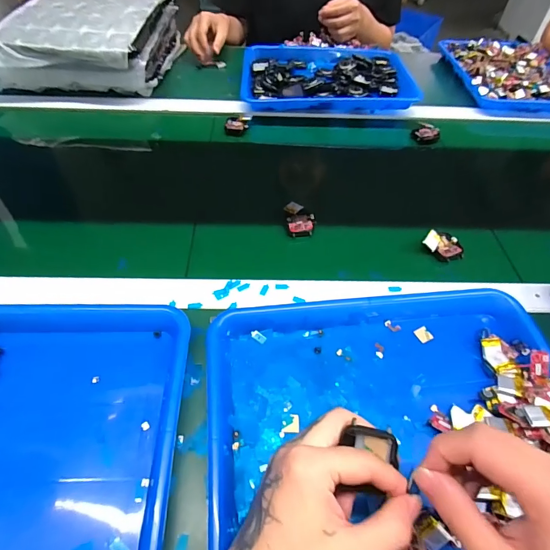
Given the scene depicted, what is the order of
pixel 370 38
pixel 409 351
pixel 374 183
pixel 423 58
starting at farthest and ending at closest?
pixel 423 58
pixel 374 183
pixel 370 38
pixel 409 351

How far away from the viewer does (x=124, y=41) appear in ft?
2.054

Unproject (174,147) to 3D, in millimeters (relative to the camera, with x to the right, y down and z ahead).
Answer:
(-461, -588, 1685)

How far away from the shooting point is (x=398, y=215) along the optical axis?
3.419ft

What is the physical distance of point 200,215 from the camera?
185.3 cm

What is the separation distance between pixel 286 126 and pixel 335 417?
0.580 meters

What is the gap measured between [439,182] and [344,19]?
0.439m

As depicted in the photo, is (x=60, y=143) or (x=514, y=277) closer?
(x=514, y=277)

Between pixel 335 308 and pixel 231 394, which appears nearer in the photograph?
pixel 231 394

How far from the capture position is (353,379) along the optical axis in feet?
1.173

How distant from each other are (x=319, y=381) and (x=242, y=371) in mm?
75

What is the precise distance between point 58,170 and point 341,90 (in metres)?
1.647

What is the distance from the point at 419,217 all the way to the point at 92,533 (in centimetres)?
97.0

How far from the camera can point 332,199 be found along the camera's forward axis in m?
1.125

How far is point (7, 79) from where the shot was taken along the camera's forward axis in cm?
65.2

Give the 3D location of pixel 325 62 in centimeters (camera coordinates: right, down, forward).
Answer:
(10.6, -44.9, 77.4)

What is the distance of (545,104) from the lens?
27.22 inches

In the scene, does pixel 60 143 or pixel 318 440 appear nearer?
pixel 318 440

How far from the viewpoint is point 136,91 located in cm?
69.1

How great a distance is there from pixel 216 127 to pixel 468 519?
633mm

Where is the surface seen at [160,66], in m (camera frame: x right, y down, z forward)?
(-0.220, -0.401, 0.707)

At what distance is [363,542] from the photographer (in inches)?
7.74

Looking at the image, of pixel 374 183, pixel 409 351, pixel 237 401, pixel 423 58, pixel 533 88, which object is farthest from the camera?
pixel 423 58
